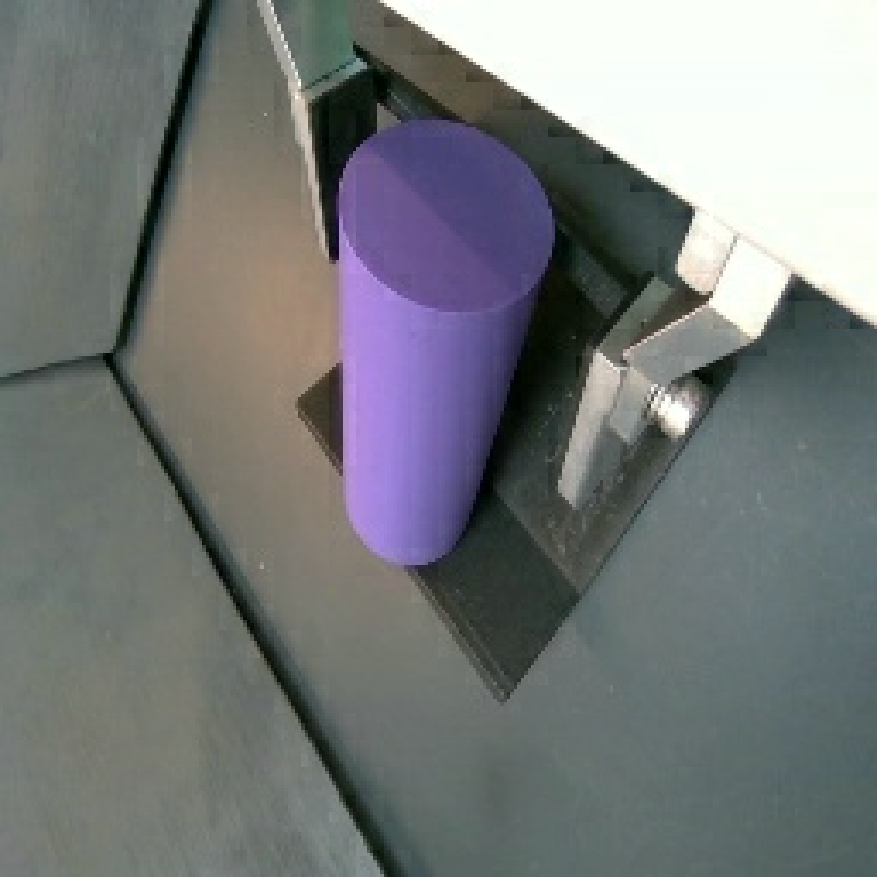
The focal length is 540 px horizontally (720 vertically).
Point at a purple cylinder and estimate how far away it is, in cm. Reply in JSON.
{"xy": [447, 234], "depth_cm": 11.7}
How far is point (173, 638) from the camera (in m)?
0.294
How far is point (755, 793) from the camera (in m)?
0.173
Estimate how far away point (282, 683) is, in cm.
29.6
